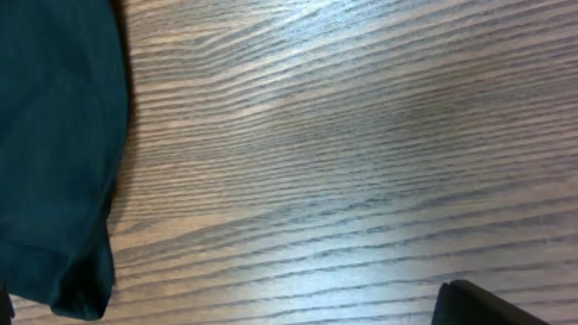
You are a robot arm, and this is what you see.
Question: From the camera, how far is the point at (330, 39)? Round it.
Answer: 20 centimeters.

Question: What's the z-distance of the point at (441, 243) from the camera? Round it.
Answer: 22 centimeters.

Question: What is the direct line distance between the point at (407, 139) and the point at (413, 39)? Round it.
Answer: 4 centimeters.

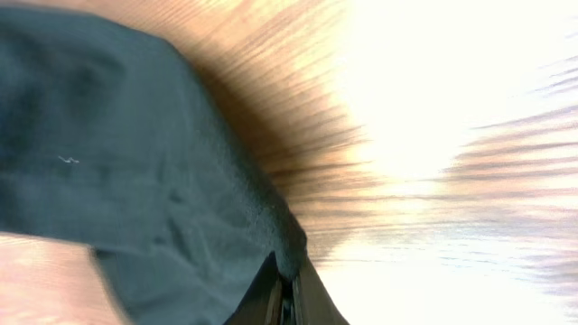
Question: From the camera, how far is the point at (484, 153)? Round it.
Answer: 14 centimeters.

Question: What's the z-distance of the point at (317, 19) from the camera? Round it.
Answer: 17 centimeters.

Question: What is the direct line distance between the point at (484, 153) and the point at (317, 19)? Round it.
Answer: 12 centimeters.

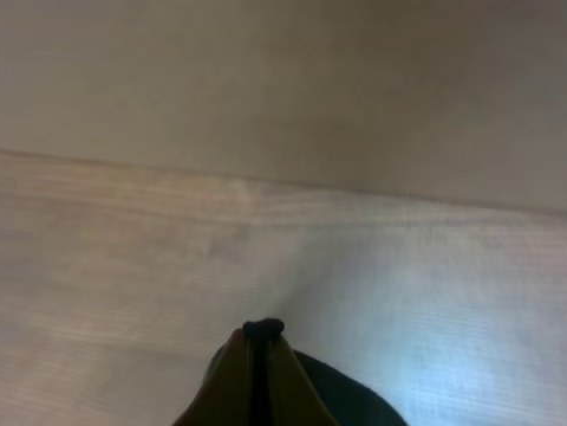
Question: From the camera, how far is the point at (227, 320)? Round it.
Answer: 32 centimeters.

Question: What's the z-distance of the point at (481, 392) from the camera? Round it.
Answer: 28 centimeters.

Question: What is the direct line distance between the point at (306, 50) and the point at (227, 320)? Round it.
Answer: 22 centimeters.

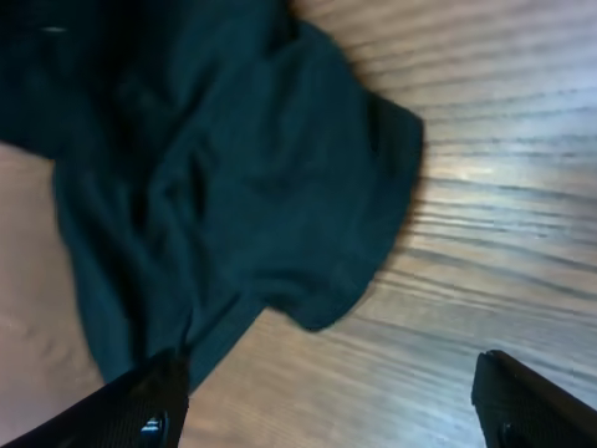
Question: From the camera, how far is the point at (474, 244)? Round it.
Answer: 15 centimeters.

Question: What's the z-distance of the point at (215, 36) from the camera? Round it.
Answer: 22 centimeters.

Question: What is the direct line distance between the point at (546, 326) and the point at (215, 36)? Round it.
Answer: 21 centimeters.

